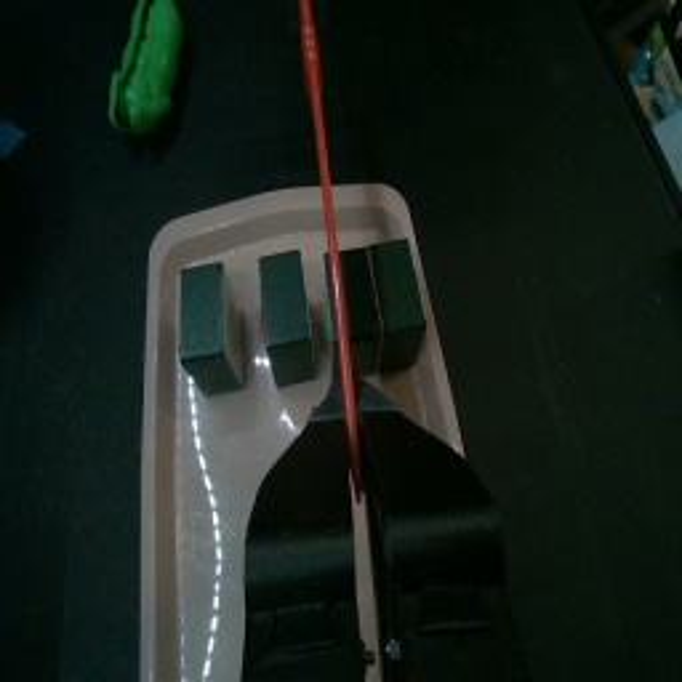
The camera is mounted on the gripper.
[INFO] the tray seen at x=198, y=560 depth estimate: 7.8 inches
[INFO] distance from camera to the spot at pixel x=22, y=523: 8.2 inches
[INFO] camera-to-spot at pixel x=225, y=462 distance: 8.3 inches
[INFO] sensor-to-spot at pixel x=446, y=22 distance: 11.9 inches
[INFO] range to the spot at pixel x=51, y=512: 8.3 inches
[INFO] the spot at pixel x=246, y=91 observed depth: 11.5 inches
